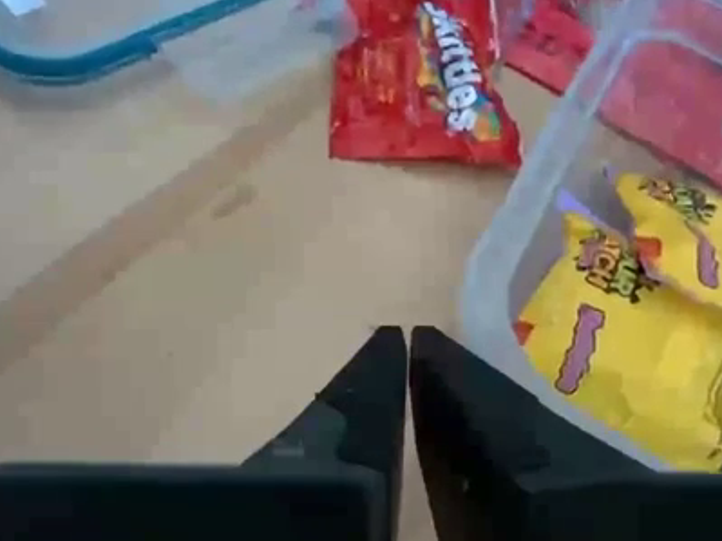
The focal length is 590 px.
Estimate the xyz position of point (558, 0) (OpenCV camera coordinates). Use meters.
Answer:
(0.094, -0.129, 0.280)

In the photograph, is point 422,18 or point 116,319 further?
point 422,18

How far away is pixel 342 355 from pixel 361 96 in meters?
0.105

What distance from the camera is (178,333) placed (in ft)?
0.538

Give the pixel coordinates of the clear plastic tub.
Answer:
(551, 196)

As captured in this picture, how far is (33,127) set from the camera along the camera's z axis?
186 mm

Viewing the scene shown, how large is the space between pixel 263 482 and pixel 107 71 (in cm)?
20.7

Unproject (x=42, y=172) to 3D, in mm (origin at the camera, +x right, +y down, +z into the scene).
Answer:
(-100, -31, 179)

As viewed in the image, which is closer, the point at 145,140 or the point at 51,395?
the point at 51,395

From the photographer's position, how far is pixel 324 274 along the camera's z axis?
0.613 feet

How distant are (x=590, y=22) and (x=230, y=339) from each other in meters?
0.229

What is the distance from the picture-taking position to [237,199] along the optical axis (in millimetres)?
193

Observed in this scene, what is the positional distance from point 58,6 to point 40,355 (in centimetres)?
14.1

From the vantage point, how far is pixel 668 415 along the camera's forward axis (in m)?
0.160

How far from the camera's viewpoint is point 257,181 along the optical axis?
0.199 meters

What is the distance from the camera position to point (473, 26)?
235 mm

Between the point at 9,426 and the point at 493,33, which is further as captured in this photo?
the point at 493,33

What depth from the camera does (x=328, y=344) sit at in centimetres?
17.5
